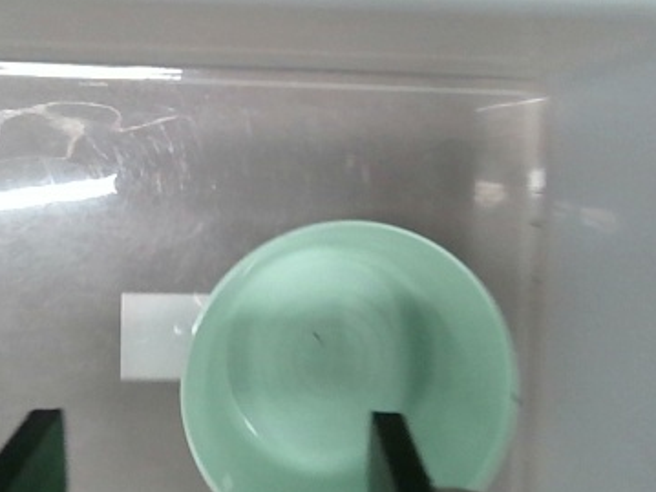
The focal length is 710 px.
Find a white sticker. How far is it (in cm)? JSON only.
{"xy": [148, 335], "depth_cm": 28.8}
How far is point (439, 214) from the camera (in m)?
0.29
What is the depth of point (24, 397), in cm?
28.5
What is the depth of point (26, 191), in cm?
28.3
